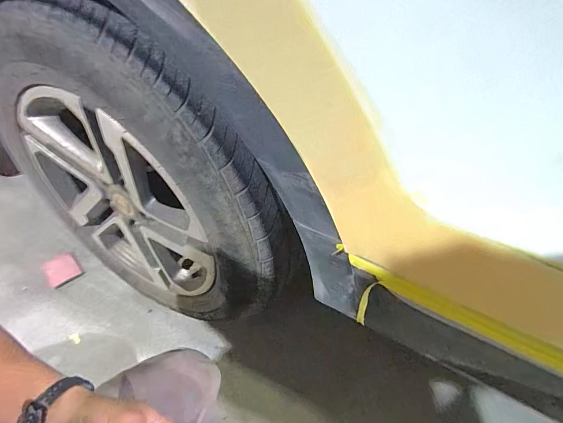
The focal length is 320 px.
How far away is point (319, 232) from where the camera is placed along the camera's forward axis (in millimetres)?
354

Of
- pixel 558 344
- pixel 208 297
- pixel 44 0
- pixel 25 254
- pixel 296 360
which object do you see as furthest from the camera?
pixel 25 254

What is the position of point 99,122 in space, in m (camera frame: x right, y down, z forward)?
(-0.259, -0.126, 0.465)

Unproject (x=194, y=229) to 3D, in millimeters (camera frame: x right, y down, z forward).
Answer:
(-137, 29, 512)

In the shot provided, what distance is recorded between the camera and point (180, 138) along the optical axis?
0.39 m

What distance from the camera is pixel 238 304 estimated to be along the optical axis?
574 millimetres

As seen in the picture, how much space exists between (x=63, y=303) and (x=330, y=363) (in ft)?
2.22

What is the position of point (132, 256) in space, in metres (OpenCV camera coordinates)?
(-0.344, 0.103, 0.753)

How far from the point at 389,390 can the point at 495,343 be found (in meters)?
0.46

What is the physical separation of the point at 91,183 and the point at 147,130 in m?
0.31

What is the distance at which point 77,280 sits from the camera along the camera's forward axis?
86.4cm

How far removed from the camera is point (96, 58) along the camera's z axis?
1.226ft

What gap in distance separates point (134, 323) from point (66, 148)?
17.65 inches

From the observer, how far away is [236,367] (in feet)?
2.44

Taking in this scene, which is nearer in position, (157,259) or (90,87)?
(90,87)

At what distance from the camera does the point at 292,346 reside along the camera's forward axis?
0.76 metres

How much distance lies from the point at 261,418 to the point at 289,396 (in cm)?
7.2

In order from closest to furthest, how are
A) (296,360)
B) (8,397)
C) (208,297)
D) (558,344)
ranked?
1. (558,344)
2. (8,397)
3. (208,297)
4. (296,360)

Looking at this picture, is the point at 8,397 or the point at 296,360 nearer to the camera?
the point at 8,397

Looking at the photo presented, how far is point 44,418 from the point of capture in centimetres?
29.0

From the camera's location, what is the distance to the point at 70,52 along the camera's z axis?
0.39 metres

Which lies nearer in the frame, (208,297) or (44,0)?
(44,0)

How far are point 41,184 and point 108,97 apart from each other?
0.45 m
